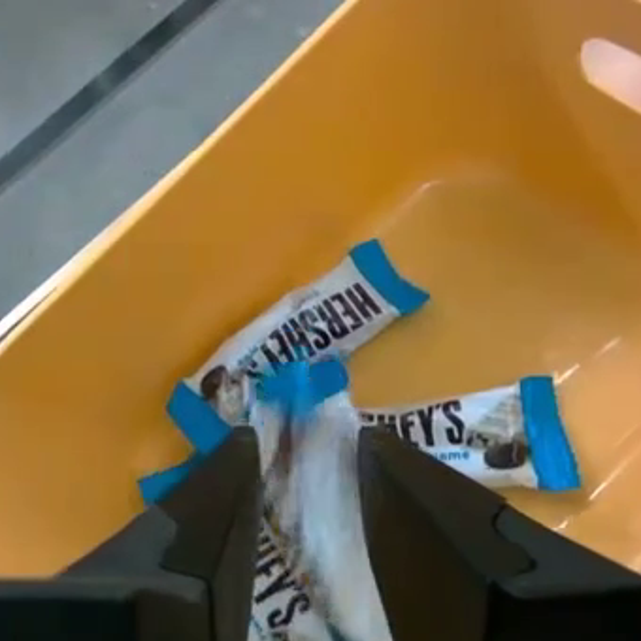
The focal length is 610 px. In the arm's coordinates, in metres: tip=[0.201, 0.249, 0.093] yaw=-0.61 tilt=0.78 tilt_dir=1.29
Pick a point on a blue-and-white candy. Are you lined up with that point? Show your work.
Blue-and-white candy: at (295, 509)
Spot straight below the gripper: (377, 507)
Offset right in the image ≈ -0.022 m
Offset up in the image ≈ -0.002 m
Image right, in the arm's axes = (cos(yaw), sin(yaw)) = (cos(-0.61), sin(-0.61)) = (0.820, -0.573)
Image up, in the arm's axes = (-sin(yaw), cos(yaw)) = (0.573, 0.820)
Move = offset right × image right + offset up × image up = -0.022 × (0.820, -0.573) + (-0.002) × (0.573, 0.820) = (-0.019, 0.011) m
Goal = tip + move = (0.201, 0.249) + (-0.019, 0.011) = (0.182, 0.260) m
Length of the move = √((-0.019)² + 0.011²) = 0.022 m
Lined up (within 0.02 m)? 0.022 ≥ 0.02, so no
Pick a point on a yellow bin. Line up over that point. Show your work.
Yellow bin: at (210, 246)
Spot straight below the gripper: (377, 507)
Offset right in the image ≈ -0.037 m
Offset up in the image ≈ 0.070 m
Image right, in the arm's axes = (cos(yaw), sin(yaw)) = (cos(-0.61), sin(-0.61)) = (0.820, -0.573)
Image up, in the arm's axes = (-sin(yaw), cos(yaw)) = (0.573, 0.820)
Move = offset right × image right + offset up × image up = -0.037 × (0.820, -0.573) + 0.070 × (0.573, 0.820) = (0.010, 0.079) m
Goal = tip + move = (0.201, 0.249) + (0.010, 0.079) = (0.211, 0.328) m
Length of the move = √(0.010² + 0.079²) = 0.080 m
Lined up already (within 0.02 m)? 0.080 ≥ 0.02, so no
